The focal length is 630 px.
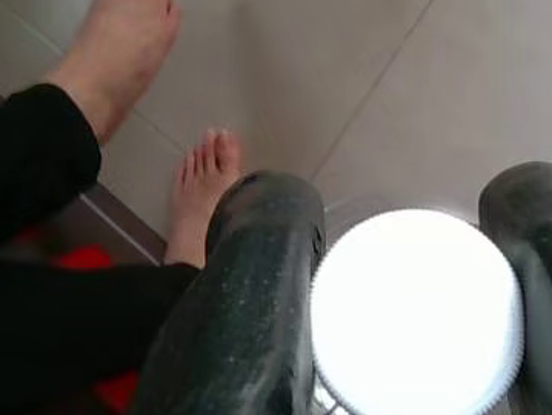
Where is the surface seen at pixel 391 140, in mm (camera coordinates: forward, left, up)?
(651, -122, 71)

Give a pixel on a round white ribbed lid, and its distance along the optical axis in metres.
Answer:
(415, 320), 0.074 metres

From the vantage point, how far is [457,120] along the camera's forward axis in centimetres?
61.7

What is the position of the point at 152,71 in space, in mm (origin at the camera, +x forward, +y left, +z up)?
(641, 122, 137)

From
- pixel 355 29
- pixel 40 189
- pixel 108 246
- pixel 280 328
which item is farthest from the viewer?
pixel 108 246

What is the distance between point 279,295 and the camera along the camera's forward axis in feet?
0.221

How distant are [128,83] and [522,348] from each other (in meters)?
0.590

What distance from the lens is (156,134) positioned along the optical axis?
79.1cm

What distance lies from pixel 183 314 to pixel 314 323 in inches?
0.62

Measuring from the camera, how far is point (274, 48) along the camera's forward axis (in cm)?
70.2

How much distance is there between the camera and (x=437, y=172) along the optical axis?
630 mm

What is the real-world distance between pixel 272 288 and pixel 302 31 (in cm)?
65.0

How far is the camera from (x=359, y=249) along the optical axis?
3.08 inches

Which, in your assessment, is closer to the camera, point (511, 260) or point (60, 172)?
point (511, 260)

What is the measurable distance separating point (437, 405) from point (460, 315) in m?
0.010

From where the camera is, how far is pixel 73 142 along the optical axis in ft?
1.780

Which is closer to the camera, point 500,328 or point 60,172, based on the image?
point 500,328

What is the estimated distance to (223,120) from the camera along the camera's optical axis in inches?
29.30
